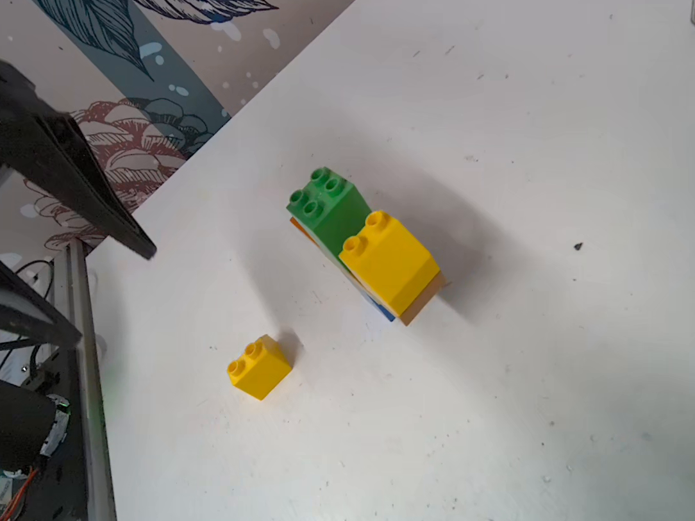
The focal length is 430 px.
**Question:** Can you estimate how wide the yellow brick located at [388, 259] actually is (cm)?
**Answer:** approximately 4.1 cm

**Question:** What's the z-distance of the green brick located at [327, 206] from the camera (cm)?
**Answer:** approximately 22.8 cm

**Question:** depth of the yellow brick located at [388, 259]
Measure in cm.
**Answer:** approximately 20.8 cm

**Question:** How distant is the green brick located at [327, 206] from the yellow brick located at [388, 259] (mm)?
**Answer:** approximately 46 mm

